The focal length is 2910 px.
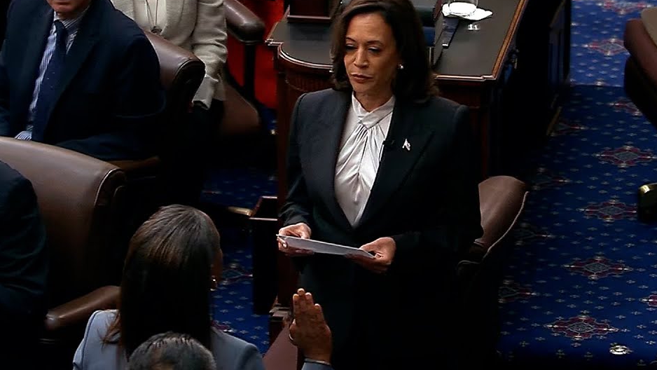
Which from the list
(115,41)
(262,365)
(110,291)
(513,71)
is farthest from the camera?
(513,71)

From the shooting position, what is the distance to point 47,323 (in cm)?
683

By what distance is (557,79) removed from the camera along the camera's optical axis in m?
11.6

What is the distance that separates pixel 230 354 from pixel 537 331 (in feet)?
12.1

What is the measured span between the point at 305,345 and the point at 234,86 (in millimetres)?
4912

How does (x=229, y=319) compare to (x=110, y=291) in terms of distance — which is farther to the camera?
(x=229, y=319)

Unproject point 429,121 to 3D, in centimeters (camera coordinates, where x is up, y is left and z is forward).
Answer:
(14, -23, 650)

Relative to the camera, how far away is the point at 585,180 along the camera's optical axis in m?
10.6

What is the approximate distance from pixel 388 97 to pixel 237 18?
138 inches

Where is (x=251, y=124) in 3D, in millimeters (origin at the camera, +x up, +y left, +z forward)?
(205, 259, 9831)

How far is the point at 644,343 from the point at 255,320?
53.6 inches

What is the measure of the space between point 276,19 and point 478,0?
5.70 ft

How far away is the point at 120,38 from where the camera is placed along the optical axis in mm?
8318

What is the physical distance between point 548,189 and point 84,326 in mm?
3887

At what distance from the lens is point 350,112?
6.69 m

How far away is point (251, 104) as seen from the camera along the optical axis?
33.2 ft

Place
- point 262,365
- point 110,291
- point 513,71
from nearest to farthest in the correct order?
point 262,365 → point 110,291 → point 513,71

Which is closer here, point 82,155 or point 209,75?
point 82,155

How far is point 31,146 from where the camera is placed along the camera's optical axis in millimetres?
7341

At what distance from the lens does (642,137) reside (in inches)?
444

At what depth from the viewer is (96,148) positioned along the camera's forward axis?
27.3 ft

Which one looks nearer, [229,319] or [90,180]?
[90,180]

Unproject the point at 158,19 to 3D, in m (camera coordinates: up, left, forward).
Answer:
(0.53, 0.55, 9.42)
